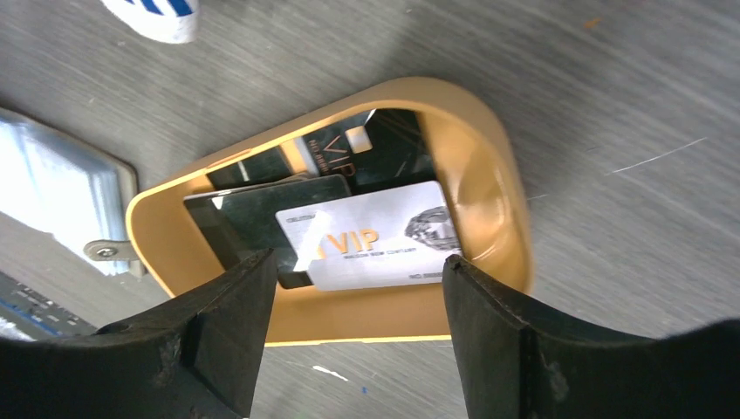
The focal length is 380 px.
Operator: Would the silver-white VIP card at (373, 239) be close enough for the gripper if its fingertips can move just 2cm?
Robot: No.
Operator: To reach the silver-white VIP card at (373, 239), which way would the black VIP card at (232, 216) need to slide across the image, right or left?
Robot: Right.
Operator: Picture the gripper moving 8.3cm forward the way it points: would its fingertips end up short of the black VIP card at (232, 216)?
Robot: No.
